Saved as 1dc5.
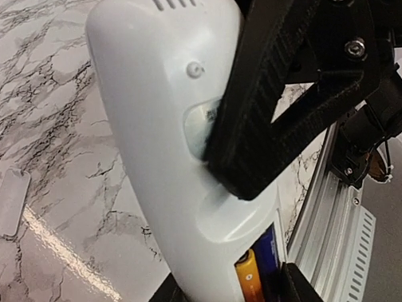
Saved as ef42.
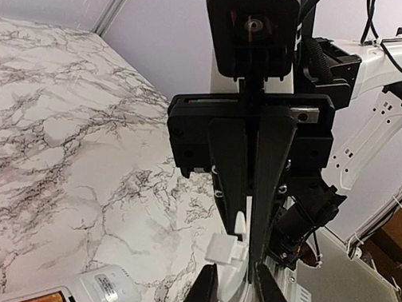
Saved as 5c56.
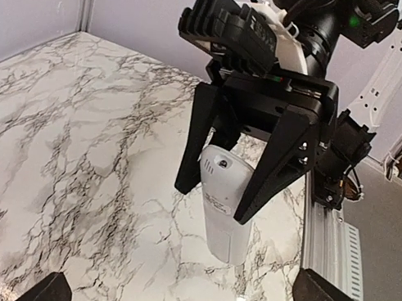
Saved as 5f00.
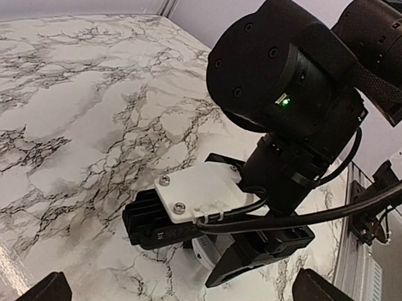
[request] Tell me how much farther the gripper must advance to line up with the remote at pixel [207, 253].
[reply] 0.109 m
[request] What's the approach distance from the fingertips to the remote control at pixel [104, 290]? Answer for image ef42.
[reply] 0.051 m
